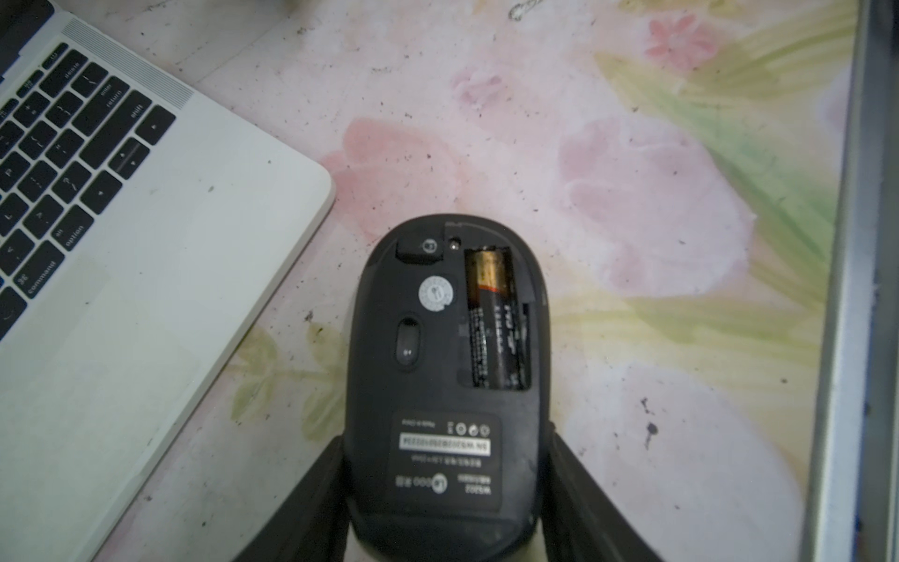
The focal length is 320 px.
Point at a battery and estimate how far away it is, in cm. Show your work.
Pixel: (491, 321)
Endpoints: (489, 248), (498, 388)
Span in the image = √((498 - 489)² + (388 - 248)²) = 140 px
Physical span ≈ 3.9 cm
Depth = focal length · physical span / span in the image = 320 · 3.9 / 140 = 8.9 cm
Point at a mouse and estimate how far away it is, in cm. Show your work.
Pixel: (429, 388)
Endpoints: (347, 384), (548, 392)
Span in the image = √((548 - 347)² + (392 - 384)²) = 201 px
Physical span ≈ 5.5 cm
Depth = focal length · physical span / span in the image = 320 · 5.5 / 201 = 8.8 cm
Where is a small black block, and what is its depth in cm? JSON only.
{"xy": [420, 246], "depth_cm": 9.9}
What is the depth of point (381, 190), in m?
0.138
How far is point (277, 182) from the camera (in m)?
0.133
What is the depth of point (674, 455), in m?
0.102
